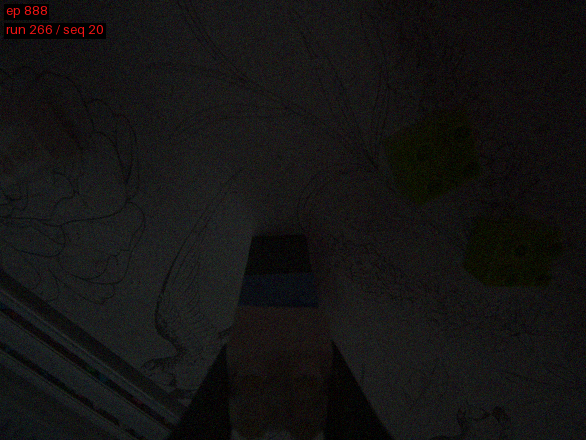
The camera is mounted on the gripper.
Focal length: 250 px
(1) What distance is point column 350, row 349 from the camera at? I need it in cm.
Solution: 17.9
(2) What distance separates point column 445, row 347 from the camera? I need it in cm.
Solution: 18.2
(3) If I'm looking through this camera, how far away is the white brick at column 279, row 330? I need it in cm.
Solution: 7.9
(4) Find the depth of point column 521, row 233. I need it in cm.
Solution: 13.3
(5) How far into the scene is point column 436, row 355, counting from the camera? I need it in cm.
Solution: 18.4
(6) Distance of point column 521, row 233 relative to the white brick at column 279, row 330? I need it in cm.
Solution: 13.4
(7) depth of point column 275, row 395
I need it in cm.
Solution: 7.6
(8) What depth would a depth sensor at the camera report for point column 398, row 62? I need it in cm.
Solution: 12.0
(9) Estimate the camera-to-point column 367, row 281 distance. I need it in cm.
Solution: 16.1
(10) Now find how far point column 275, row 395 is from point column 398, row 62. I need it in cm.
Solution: 13.9
